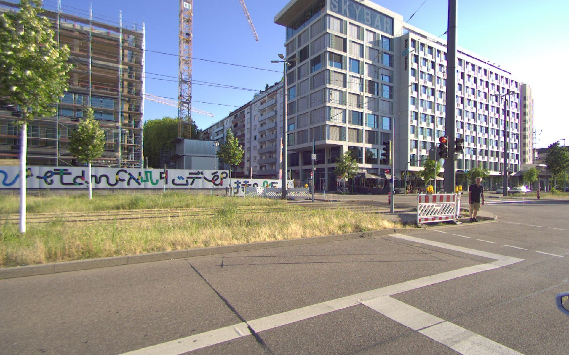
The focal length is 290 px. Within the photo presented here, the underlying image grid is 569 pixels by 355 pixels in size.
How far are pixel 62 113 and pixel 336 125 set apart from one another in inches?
1560

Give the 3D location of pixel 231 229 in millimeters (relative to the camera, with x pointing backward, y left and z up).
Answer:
(-7315, 1380, -1203)

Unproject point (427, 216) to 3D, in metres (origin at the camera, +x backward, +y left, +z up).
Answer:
(-10.16, -4.89, -1.24)

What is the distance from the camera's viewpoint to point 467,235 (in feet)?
26.8

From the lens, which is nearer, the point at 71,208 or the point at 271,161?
the point at 71,208

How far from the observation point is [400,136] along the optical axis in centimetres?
5972

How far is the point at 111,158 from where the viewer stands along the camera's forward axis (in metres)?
37.8

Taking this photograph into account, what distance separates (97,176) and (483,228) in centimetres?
3264

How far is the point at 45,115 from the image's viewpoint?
6.95m

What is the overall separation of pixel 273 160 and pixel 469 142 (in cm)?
4842

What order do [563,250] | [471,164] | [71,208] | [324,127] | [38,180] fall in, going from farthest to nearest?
[471,164] > [324,127] > [38,180] > [71,208] > [563,250]

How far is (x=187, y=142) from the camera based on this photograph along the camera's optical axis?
50.6 m

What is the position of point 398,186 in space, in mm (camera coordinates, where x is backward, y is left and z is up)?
(-51595, -19750, -1191)

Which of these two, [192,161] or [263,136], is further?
[263,136]

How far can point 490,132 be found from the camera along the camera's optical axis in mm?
76937

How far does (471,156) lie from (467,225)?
73.7m

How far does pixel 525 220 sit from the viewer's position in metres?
11.4

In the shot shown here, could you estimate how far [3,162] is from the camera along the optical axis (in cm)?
2830

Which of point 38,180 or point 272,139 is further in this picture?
point 272,139

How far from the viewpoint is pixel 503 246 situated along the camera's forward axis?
687cm

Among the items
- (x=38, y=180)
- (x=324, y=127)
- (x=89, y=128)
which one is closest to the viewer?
(x=89, y=128)

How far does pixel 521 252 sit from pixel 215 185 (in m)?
31.1

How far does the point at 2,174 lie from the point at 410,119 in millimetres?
61898
